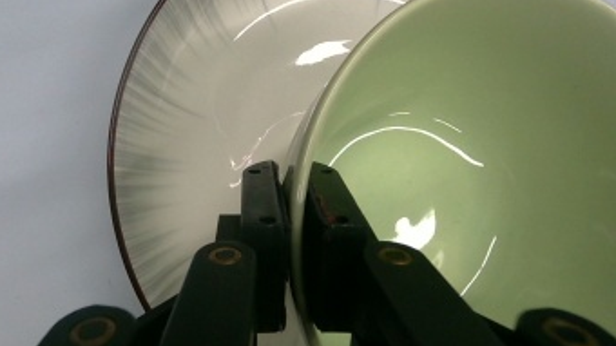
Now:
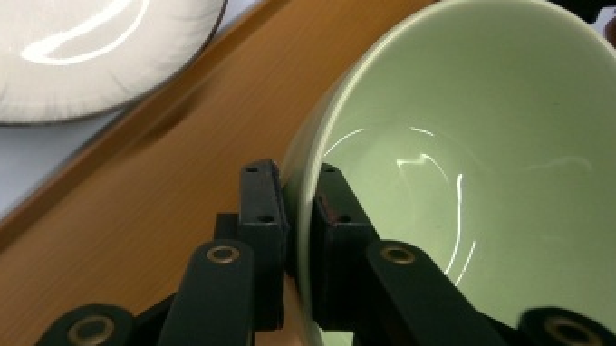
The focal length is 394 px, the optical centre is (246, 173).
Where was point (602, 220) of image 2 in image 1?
out of view
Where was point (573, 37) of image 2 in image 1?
moved
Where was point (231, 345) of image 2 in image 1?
on the gripper
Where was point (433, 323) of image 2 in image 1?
on the gripper
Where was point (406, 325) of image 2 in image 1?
on the gripper
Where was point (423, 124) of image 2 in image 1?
moved
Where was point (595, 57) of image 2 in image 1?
moved
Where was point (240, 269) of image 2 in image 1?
on the gripper
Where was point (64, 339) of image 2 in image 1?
on the gripper
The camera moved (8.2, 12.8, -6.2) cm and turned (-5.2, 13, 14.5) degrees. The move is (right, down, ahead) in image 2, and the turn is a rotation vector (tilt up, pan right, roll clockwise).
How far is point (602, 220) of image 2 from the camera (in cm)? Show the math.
In image 1: out of view, so can't triangulate
Depth by eye ≈ 16.5 cm
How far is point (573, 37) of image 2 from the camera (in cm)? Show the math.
In image 1: it moved, so can't triangulate
Depth by eye ≈ 12.9 cm
